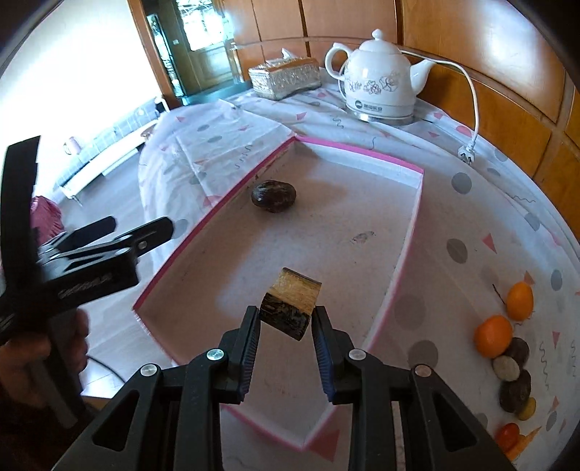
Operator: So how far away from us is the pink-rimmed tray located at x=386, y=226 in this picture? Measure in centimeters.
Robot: 21.2 cm
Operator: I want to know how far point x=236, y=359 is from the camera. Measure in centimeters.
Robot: 7.5 cm
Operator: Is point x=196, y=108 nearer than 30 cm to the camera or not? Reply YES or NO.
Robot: NO
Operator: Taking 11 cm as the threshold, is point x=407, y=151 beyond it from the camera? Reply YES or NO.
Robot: YES
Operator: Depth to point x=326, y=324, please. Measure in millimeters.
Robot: 98 mm
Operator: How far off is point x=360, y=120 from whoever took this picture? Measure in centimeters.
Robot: 35.3 cm
